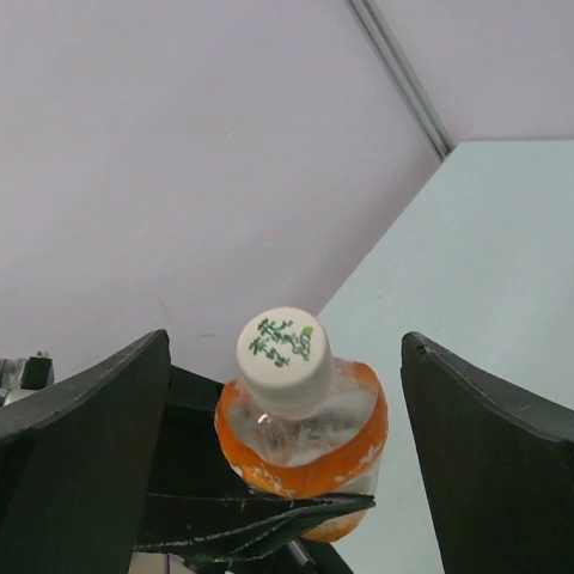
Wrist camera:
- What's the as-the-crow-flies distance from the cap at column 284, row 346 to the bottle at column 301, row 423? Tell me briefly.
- They're about 0.032m apart.
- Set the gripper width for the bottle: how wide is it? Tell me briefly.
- About 0.064m across.
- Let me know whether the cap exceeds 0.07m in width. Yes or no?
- no
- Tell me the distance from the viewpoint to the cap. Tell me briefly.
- It's 0.145m away.
